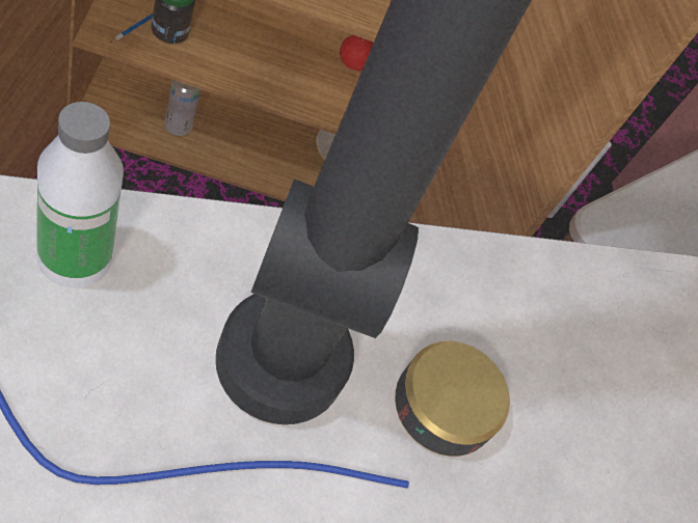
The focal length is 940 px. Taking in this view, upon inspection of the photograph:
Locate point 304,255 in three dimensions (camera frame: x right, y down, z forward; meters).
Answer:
(-0.026, -0.003, 0.546)

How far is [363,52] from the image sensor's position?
1.659m

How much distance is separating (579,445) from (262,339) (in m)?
0.283

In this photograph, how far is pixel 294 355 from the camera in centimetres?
63.7

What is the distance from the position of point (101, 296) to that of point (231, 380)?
0.400ft

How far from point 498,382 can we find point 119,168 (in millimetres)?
323

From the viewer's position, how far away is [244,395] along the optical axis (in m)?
0.666

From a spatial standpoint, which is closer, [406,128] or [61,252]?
[406,128]

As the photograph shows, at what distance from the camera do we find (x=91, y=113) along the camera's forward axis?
1.920ft

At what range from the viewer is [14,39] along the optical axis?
1319mm

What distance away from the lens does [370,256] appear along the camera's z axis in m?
0.539

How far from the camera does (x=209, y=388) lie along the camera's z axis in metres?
0.690

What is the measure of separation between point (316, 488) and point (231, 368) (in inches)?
4.16

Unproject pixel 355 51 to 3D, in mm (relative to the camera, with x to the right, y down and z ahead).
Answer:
(12, -373, 1657)

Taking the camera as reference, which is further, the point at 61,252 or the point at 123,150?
the point at 123,150

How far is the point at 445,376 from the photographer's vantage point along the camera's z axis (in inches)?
27.92
